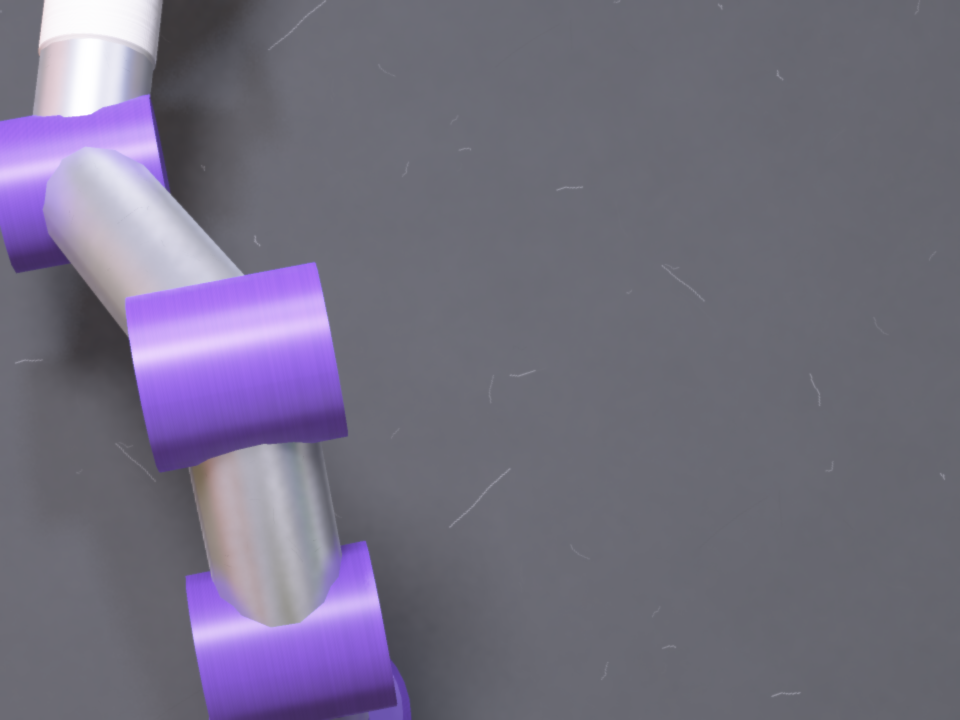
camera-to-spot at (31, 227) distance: 131 centimeters
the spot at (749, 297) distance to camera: 145 centimeters
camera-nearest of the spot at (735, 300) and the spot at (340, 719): The spot at (340, 719)
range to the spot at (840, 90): 151 centimeters
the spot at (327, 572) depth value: 117 centimeters
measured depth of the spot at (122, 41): 134 centimeters
